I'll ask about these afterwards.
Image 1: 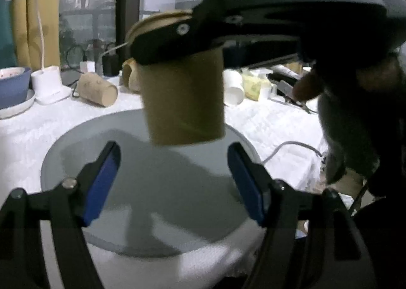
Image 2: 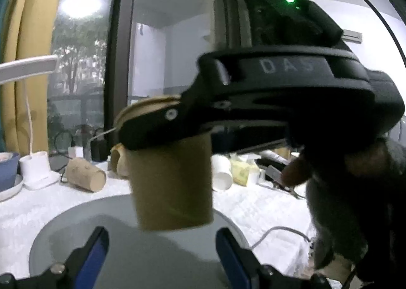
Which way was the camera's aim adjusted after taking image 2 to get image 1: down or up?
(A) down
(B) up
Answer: A
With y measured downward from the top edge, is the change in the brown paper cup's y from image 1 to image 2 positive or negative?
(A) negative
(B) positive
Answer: B
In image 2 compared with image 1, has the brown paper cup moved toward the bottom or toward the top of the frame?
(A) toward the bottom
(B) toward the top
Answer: A
